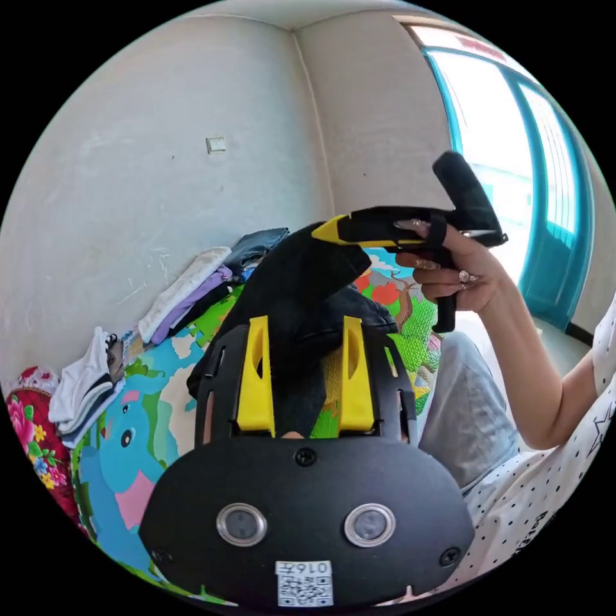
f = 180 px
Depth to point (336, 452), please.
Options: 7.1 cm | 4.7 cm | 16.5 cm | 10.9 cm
4.7 cm

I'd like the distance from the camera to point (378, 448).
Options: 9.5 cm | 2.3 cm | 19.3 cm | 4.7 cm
4.7 cm

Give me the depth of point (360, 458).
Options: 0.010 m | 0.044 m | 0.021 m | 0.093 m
0.044 m

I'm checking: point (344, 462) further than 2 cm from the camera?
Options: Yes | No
Yes

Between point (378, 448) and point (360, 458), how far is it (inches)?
0.3 in

